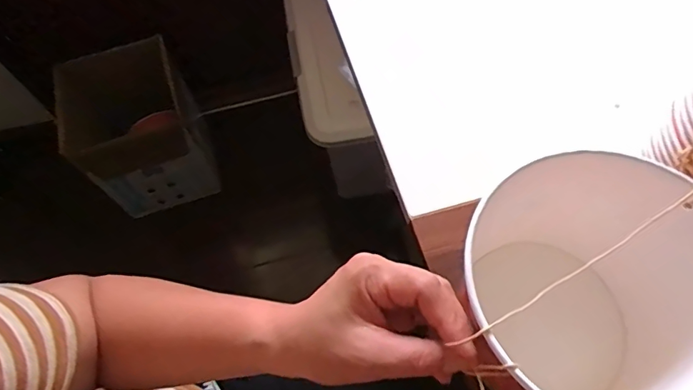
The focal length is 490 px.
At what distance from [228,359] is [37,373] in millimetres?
107

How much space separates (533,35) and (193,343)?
1.732 feet

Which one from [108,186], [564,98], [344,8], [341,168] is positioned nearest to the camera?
[344,8]

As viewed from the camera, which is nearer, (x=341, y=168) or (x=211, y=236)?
(x=341, y=168)

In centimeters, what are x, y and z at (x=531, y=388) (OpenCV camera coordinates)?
(9.4, 9.8, 24.6)

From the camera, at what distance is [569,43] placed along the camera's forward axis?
1.976 feet

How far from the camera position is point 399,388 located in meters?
0.48

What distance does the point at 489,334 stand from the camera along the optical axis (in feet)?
0.83

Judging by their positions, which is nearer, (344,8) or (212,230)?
(344,8)

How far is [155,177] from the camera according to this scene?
1.10 metres

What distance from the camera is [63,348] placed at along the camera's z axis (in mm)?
296

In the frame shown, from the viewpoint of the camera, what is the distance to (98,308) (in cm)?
34.7

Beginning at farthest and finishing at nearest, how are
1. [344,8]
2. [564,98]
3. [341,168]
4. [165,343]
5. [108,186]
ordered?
1. [341,168]
2. [108,186]
3. [564,98]
4. [344,8]
5. [165,343]

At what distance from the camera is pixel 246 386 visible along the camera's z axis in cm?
48.5

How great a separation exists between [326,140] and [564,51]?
0.44 metres

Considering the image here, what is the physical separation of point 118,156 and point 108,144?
0.120 feet

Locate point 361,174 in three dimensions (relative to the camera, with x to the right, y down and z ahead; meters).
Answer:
(0.038, -0.053, 1.276)

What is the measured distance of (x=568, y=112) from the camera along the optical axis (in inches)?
24.45

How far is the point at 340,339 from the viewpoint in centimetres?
27.2

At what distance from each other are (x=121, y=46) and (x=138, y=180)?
0.29 m

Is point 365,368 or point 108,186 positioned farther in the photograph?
point 108,186

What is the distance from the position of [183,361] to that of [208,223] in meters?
1.18

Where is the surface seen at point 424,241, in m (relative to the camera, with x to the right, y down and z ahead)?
(0.069, 0.040, 0.426)
